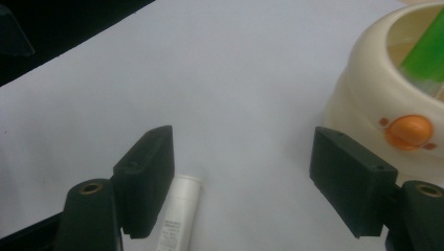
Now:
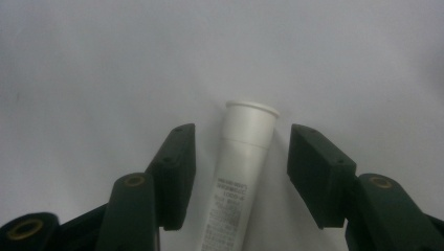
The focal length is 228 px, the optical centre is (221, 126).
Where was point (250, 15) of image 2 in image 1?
[193, 123]
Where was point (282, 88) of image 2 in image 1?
[210, 165]
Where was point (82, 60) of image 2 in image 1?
[91, 153]
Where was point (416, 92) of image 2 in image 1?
[283, 164]
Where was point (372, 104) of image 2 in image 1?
[260, 172]
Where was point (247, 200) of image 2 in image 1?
[181, 232]
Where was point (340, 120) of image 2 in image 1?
[243, 183]
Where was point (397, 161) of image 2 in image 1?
[275, 205]
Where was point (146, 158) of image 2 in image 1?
hidden
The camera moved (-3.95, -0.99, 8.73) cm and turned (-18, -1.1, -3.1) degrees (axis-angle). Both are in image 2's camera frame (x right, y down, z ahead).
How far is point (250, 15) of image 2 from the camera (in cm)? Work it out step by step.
Match in image 1: (193, 123)
Lens distortion: small
Corrected for the turn = (193, 123) rotated by (18, 1.1, 3.1) degrees = (198, 47)
Shift in x = 198 - 250 = -52 px
Pixels from centre = 198 - 221 = -23 px
Depth = (focal length * move right - pixels from centre * move ahead) / shift = (228 * (-3.95) - (-23) * 8.73) / (-52) = (-900.6 - (-200.79)) / (-52) = -699.81 / (-52) = 13.5 cm
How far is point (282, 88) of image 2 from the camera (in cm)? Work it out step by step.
Match in image 1: (210, 165)
Lens distortion: small
Corrected for the turn = (210, 165) rotated by (18, 1.1, 3.1) degrees = (214, 92)
Shift in x = 214 - 282 = -68 px
Pixels from centre = 214 - 221 = -7 px
Depth = (focal length * move right - pixels from centre * move ahead) / shift = (228 * (-3.95) - (-7) * 8.73) / (-68) = (-900.6 - (-61.11)) / (-68) = -839.49 / (-68) = 12.3 cm
